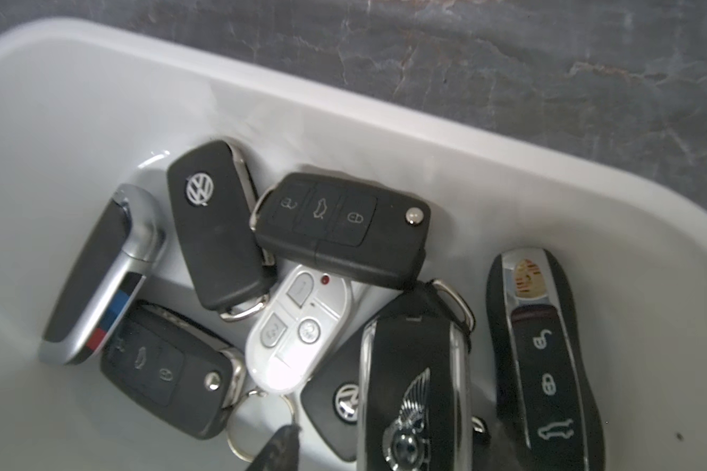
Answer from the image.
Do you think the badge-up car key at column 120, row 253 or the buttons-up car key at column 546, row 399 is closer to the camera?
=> Looks like the buttons-up car key.
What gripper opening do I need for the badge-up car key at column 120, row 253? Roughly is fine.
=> Something like 29 millimetres.
